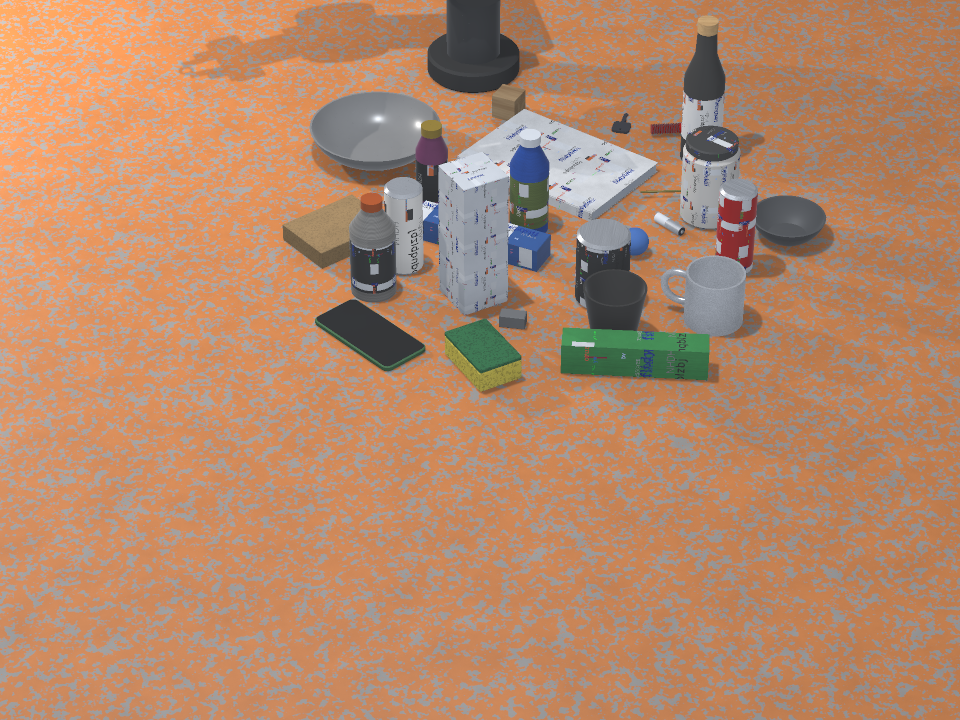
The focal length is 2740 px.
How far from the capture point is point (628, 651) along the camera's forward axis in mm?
3214

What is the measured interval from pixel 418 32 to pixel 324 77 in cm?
19.9

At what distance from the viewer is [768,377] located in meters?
3.637

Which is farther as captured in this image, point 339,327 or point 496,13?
point 496,13

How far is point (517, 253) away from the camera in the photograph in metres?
3.825

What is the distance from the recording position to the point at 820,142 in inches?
161.35

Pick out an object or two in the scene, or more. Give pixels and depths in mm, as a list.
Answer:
- bottle [372,251]: 3719 mm
- sponge [483,355]: 3613 mm

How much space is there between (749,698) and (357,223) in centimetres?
93.5

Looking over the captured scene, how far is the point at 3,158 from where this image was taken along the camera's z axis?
406.0 centimetres

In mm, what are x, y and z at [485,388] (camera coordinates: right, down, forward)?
(7, 38, 3609)

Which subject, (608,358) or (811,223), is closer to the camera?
(608,358)

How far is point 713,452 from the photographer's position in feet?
11.516

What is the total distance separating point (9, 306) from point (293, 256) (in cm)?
40.2

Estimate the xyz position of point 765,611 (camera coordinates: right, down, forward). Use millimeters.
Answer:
(341, 300, 3270)

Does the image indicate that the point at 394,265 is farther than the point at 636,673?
Yes

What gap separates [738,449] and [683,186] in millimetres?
526

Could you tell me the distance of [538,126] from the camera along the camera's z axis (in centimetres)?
410.3

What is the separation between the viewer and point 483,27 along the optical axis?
417.3cm
